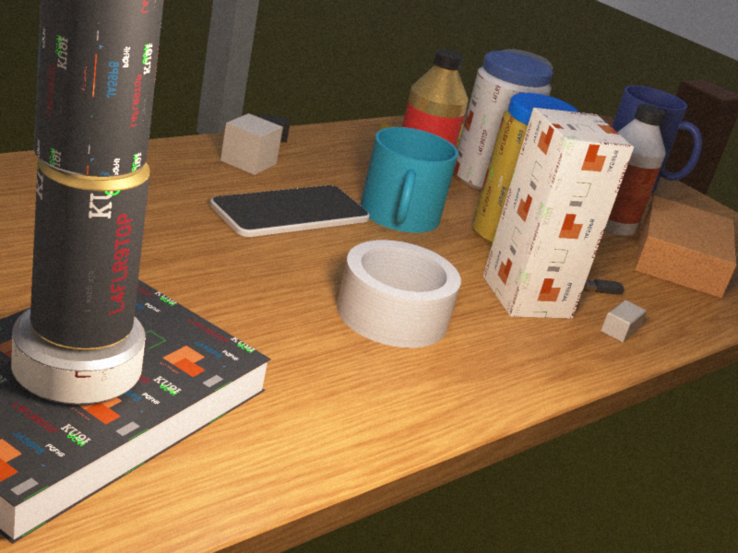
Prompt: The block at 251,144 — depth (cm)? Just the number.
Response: 107.6

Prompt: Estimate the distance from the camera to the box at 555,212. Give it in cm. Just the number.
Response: 88.3

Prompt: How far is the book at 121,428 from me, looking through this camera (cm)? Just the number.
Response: 64.4

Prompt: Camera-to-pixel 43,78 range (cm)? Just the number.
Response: 56.4

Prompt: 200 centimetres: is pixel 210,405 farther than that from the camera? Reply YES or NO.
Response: NO.

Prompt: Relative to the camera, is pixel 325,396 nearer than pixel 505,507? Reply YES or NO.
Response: YES.

